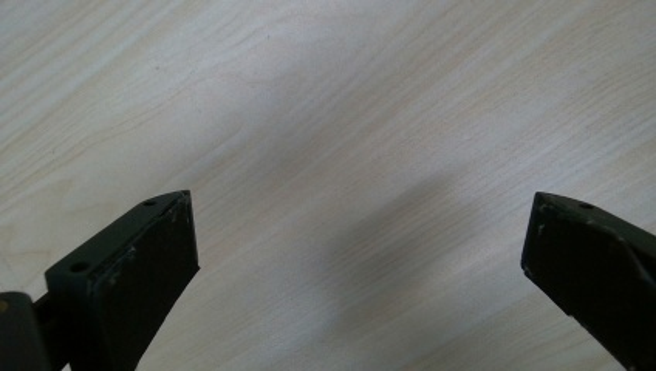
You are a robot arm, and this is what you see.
Query: what's the real distance pixel (192,34) to pixel (16,232)
Measure in millimeters. Just the number.
Result: 127
Query: what's the real distance pixel (502,291) to pixel (30,93)
Measure in millimeters. Just the number.
Result: 226
Query: what's the real distance pixel (559,207) to pixel (296,268)
Measure in millimeters. Just the number.
Result: 100
Query: Report the depth value at pixel (212,82). Measure in millimeters. Just the number.
Result: 144
Query: Compared to pixel (559,207), how much farther from the lens is pixel (502,291), in millimeters? Just the number.
Result: 60
Query: Report the depth value at pixel (296,268). Measure in millimeters. Just the number.
Result: 145
